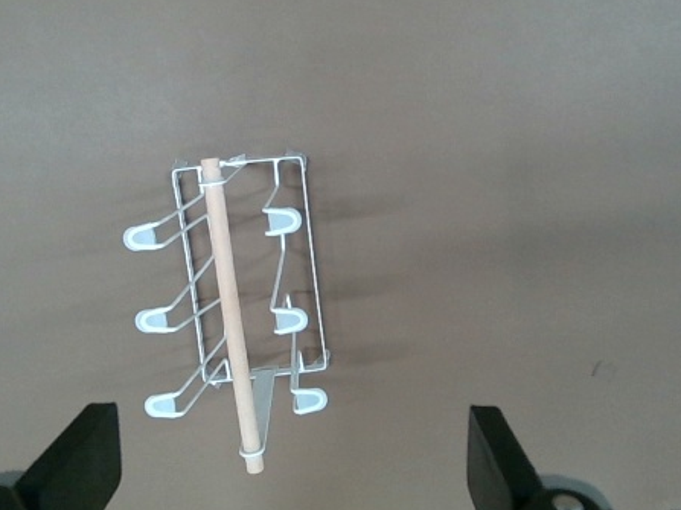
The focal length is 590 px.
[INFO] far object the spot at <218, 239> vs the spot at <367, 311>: The spot at <367, 311>
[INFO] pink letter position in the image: Not in frame
